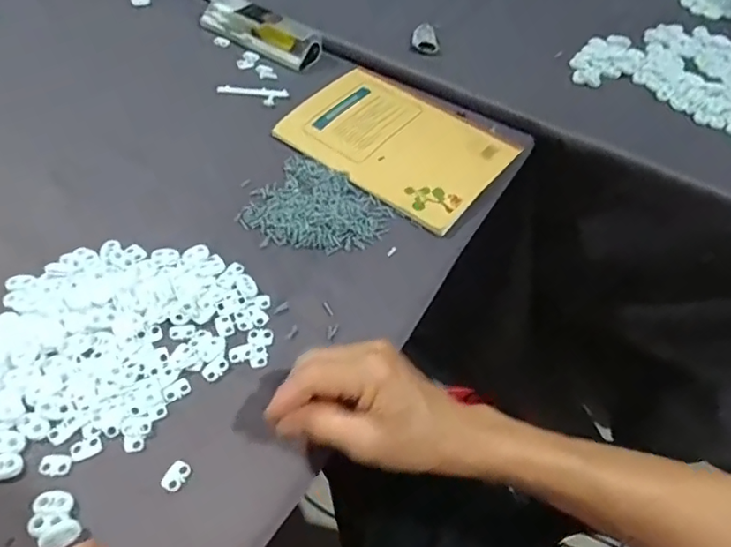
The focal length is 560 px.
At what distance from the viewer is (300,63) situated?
0.64m

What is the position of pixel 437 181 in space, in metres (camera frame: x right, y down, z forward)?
(0.067, -0.086, 0.525)

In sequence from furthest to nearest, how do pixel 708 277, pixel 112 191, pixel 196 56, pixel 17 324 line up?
pixel 196 56 > pixel 708 277 > pixel 112 191 > pixel 17 324

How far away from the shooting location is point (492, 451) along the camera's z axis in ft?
1.06

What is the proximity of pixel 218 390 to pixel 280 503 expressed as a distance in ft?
0.29

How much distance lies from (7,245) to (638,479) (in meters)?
0.49

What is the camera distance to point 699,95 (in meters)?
0.61

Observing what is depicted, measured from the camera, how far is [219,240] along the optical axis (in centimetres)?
48.2

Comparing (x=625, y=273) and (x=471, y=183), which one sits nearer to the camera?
(x=471, y=183)

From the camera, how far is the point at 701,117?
597mm

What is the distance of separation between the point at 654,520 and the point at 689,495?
0.02m

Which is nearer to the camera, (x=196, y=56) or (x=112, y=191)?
(x=112, y=191)

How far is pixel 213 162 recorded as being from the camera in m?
0.55

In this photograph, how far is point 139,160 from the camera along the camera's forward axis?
54.7 cm

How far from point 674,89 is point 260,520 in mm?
606

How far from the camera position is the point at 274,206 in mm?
503

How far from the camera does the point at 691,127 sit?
603 mm

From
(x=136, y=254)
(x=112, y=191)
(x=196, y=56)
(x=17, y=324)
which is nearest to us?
(x=17, y=324)

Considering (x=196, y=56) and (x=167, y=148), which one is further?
(x=196, y=56)

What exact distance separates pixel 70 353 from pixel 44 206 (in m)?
0.17

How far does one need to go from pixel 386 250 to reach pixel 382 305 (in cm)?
6.0

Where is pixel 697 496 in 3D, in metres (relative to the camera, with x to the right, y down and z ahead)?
(0.182, 0.122, 0.308)

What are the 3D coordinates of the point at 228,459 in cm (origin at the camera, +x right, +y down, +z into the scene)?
(-8.9, 12.1, 36.6)
